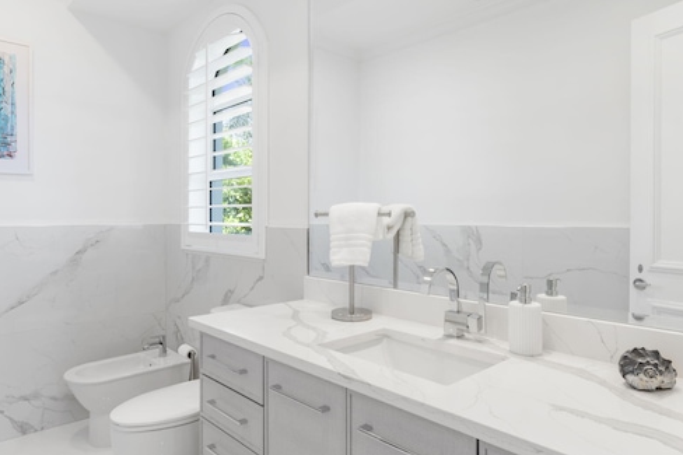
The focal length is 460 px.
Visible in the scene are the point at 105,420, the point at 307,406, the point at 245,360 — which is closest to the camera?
the point at 307,406

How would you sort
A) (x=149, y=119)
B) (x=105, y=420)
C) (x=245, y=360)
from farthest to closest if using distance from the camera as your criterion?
(x=149, y=119), (x=105, y=420), (x=245, y=360)

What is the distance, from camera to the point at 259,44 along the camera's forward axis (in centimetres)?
226

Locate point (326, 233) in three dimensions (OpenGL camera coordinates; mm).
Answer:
(-66, -23, -1998)

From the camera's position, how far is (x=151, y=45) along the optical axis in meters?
2.94

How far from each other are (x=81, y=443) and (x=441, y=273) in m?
2.15

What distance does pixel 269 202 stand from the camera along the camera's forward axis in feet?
7.35

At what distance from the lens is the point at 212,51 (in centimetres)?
260

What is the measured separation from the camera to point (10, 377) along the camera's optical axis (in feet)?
7.95

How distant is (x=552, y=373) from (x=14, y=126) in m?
2.72

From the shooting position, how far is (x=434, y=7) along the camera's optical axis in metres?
1.61

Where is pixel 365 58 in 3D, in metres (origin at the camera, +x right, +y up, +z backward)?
(0.09, 0.67, -1.82)

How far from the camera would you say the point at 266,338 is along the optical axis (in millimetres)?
1412

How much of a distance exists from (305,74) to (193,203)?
3.93ft

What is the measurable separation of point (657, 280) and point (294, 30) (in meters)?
1.69

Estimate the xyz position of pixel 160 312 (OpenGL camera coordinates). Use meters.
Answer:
(-1.19, -0.56, -2.99)

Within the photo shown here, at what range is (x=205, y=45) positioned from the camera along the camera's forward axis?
8.67ft

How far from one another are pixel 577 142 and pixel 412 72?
0.65 meters

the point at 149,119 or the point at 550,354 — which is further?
the point at 149,119

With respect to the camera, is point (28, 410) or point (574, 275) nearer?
point (574, 275)

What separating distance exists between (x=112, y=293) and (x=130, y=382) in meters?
0.61

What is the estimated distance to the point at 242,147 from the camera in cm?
244
